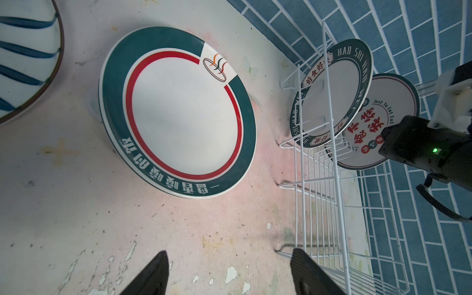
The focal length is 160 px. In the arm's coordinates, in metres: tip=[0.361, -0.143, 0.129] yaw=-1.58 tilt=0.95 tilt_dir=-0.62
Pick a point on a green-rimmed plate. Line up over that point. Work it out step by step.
Green-rimmed plate: pixel (184, 112)
Going straight down, the gripper lands at: (160, 234)
Gap right in the image ≈ 0.013 m
Gap up in the image ≈ 0.141 m
Image right, in the arm's axes = (cos(yaw), sin(yaw)) = (cos(-1.58), sin(-1.58)) = (-0.009, -1.000)
Image up, in the arm's axes = (-sin(yaw), cos(yaw)) = (1.000, -0.009)
Move = gap right × image right + gap up × image up = 0.013 × (-0.009, -1.000) + 0.141 × (1.000, -0.009) = (0.141, -0.014) m
New position = tip + move = (0.361, -0.143) + (0.141, -0.014) = (0.502, -0.157) m
Distance to move = √(0.141² + (-0.014)²) = 0.142 m
Lined up before moving (within 0.02 m)? 0.142 ≥ 0.02, so no
